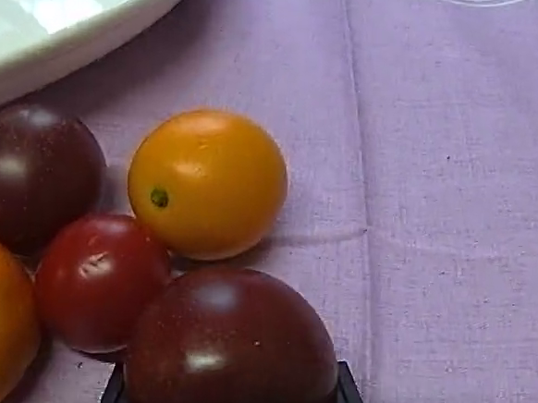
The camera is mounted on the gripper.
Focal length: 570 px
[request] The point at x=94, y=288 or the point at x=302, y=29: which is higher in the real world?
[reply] point at x=94, y=288
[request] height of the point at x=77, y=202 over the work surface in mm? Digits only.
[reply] 19
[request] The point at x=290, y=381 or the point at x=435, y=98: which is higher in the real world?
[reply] point at x=290, y=381
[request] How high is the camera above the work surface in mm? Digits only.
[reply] 123
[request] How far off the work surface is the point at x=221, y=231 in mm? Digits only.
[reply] 18
